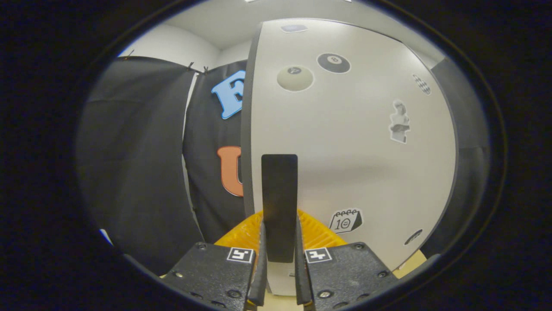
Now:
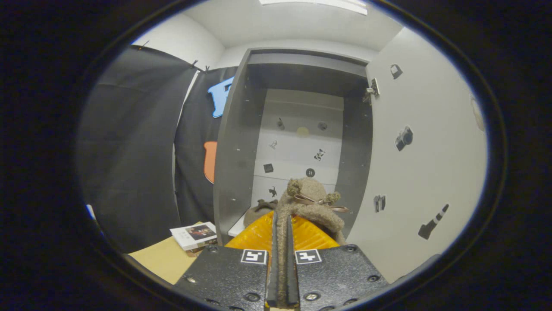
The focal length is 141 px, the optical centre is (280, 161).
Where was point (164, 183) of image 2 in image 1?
[178, 200]
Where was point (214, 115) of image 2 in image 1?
[224, 116]
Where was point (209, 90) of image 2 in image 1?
[213, 90]
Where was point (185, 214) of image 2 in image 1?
[208, 232]
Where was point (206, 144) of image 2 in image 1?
[220, 151]
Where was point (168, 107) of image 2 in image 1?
[169, 115]
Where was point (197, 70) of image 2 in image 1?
[195, 72]
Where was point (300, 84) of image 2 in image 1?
hidden
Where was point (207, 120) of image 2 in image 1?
[216, 123]
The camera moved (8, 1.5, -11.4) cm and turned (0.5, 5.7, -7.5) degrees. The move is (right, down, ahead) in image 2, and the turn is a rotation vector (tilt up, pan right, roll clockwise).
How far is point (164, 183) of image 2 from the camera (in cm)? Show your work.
Same point in image 1: (178, 200)
Lens distortion: too large to triangulate
Depth ≈ 69.9 cm
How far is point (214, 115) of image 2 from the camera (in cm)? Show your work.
Same point in image 1: (224, 116)
Lens distortion: too large to triangulate
Depth ≈ 78.0 cm
